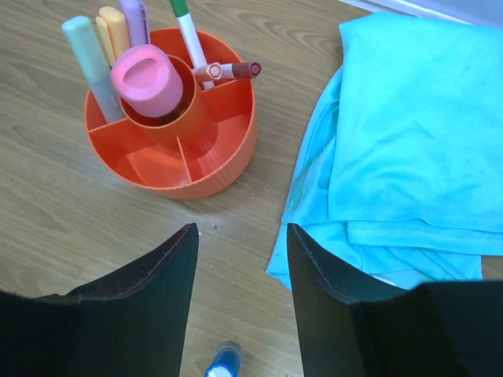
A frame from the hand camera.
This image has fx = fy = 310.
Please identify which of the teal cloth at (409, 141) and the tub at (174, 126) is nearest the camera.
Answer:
tub
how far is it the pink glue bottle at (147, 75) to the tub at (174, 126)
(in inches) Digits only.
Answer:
1.8
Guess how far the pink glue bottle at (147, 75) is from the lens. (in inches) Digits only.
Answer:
8.0
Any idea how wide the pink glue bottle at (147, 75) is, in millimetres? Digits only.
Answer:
40
